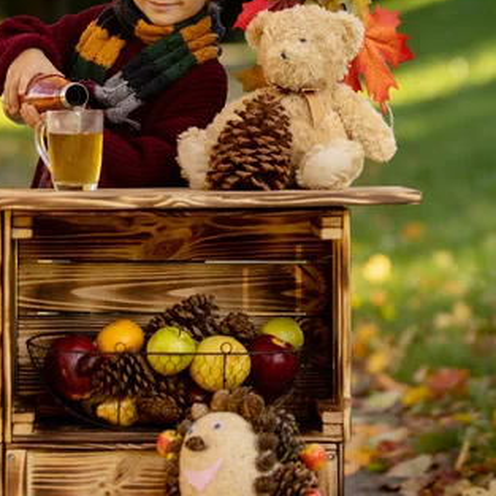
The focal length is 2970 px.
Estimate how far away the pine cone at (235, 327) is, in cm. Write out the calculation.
Edge pixels: (221, 318), (256, 335)
Physical span: about 7.9 cm
Apparent span = sqrt((256 - 221)^2 + (335 - 318)^2) = 39 px
Distance = focal length * physical span / apparent span = 2970 * 7.9 / 39 = 601.6 cm
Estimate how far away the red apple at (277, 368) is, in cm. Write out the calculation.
Edge pixels: (269, 335), (269, 403)
Physical span: about 13.4 cm
Apparent span = 403 - 335 = 68 px
Distance = focal length * physical span / apparent span = 2970 * 13.4 / 68 = 585.3 cm
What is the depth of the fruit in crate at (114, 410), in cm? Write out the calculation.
Edge pixels: (95, 412), (137, 412)
Physical span: about 8.5 cm
Apparent span = 137 - 95 = 42 px
Distance = focal length * physical span / apparent span = 2970 * 8.5 / 42 = 601.1 cm
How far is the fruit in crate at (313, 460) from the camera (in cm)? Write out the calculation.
Edge pixels: (316, 443), (316, 472)
Physical span: about 5.6 cm
Apparent span = 472 - 443 = 29 px
Distance = focal length * physical span / apparent span = 2970 * 5.6 / 29 = 573.5 cm
